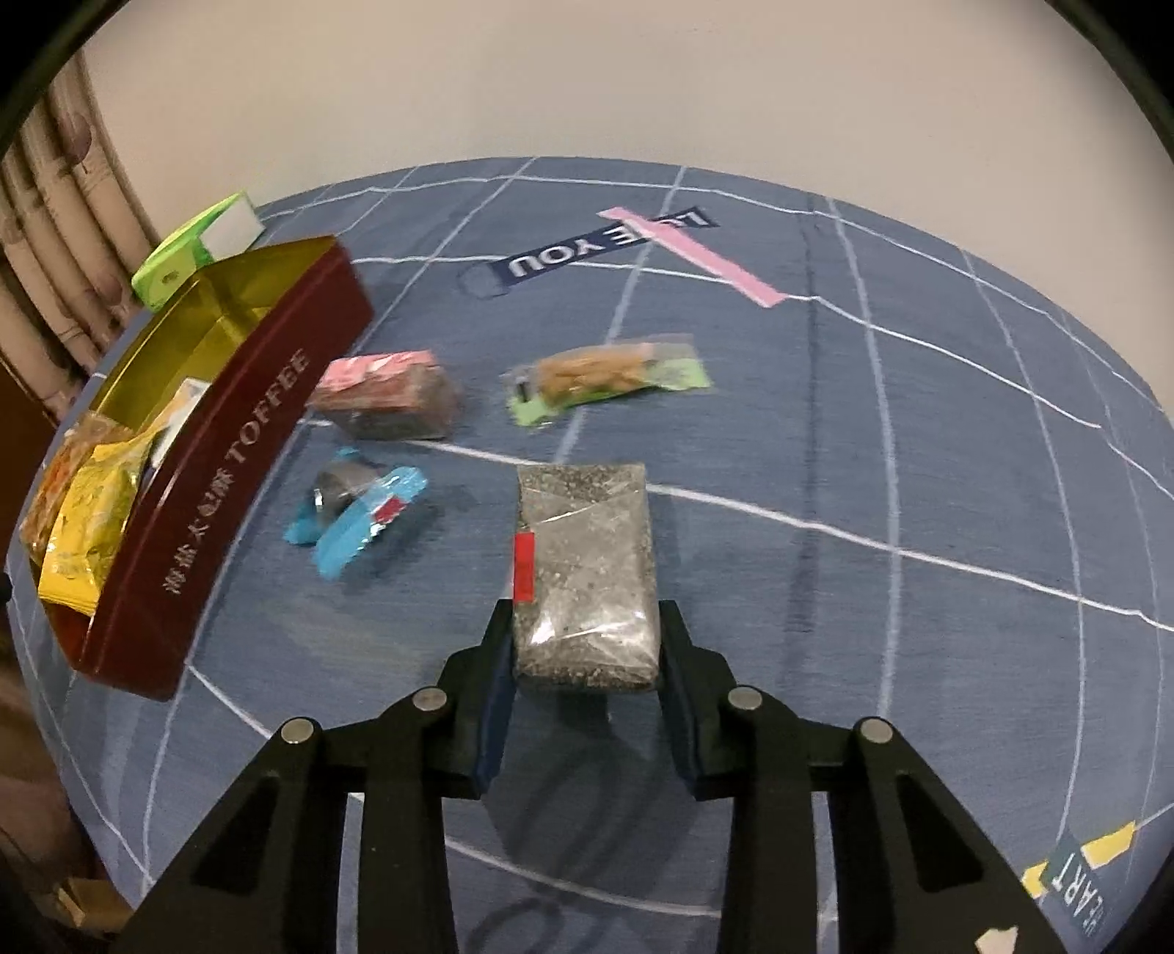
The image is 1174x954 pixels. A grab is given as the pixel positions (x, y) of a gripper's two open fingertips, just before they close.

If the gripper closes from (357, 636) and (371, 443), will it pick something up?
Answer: No

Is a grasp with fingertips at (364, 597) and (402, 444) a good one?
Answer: No

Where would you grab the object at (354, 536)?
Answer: [[289, 520], [509, 495]]

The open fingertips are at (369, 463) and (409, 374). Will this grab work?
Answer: Yes

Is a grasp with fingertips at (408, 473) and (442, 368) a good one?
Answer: Yes

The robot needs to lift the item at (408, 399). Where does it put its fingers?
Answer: [[415, 465], [453, 374]]

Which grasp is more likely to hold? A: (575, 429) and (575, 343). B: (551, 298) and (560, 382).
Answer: A

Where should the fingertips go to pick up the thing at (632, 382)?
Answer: [[599, 329], [623, 433]]

